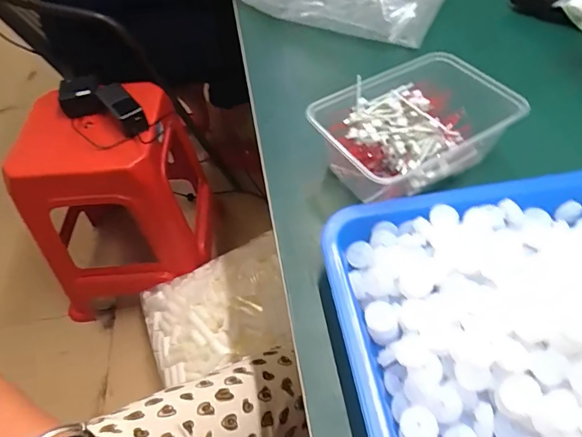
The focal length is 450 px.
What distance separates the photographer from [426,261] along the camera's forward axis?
0.327m

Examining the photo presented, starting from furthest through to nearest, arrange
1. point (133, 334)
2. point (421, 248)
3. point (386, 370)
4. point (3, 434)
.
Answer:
point (133, 334) → point (421, 248) → point (386, 370) → point (3, 434)

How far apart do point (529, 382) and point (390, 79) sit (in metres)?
0.292

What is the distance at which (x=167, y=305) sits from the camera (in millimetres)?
971

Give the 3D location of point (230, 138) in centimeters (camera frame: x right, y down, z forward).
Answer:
(-20.7, -27.2, 151.1)

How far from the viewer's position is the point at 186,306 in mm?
946

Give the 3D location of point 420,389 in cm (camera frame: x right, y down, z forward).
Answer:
(7.9, 10.3, 26.9)

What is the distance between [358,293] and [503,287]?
99mm

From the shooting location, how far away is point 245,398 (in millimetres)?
499

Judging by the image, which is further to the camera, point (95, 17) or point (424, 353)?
point (95, 17)

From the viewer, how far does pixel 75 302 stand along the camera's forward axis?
1.150 meters

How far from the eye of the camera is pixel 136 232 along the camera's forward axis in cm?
142.1

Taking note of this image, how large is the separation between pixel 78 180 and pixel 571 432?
0.880m

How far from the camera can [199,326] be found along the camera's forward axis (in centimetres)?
91.5

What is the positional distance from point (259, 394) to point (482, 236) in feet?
1.021

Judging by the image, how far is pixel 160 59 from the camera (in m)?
1.160

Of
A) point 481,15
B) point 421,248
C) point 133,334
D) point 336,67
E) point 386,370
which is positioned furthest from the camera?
point 133,334

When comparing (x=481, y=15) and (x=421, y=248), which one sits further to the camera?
(x=481, y=15)

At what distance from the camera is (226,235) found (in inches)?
47.99

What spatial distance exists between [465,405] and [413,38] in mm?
467

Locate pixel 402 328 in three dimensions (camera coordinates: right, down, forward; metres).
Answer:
(0.075, 0.074, 0.300)

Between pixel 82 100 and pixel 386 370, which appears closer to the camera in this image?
pixel 386 370

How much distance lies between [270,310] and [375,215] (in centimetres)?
56.7
